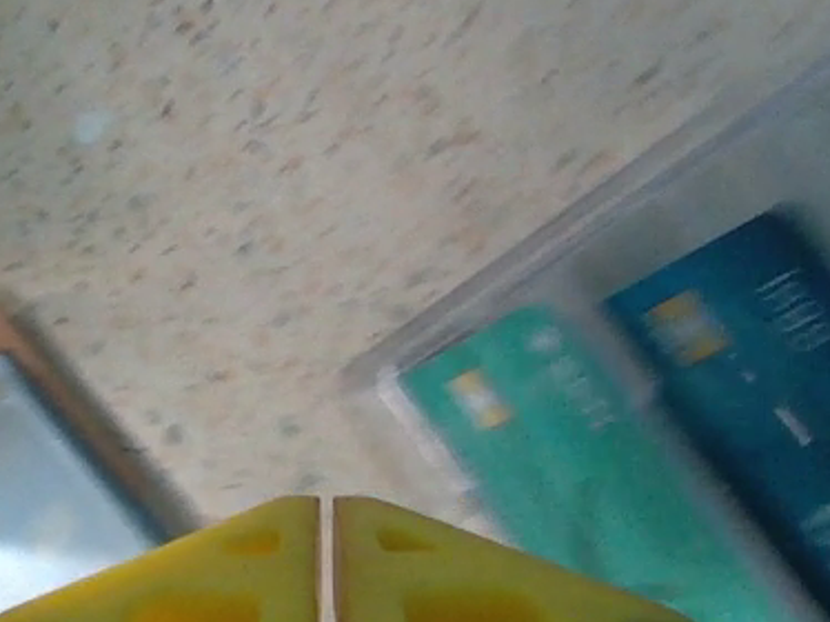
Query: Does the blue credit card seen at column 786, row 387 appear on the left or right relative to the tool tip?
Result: Right
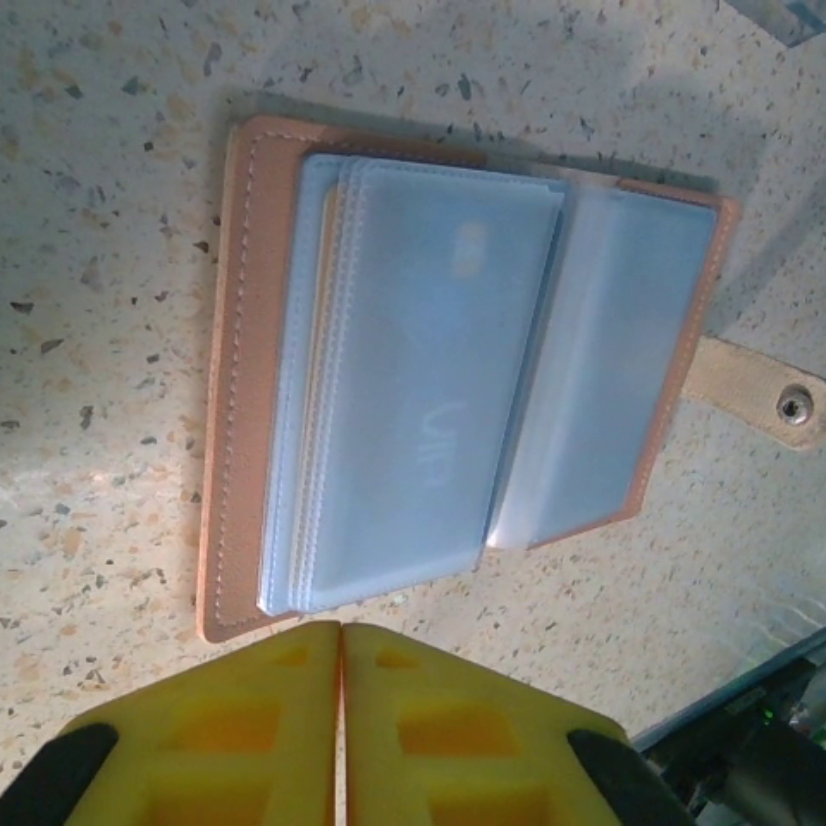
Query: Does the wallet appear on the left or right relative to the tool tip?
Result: Right
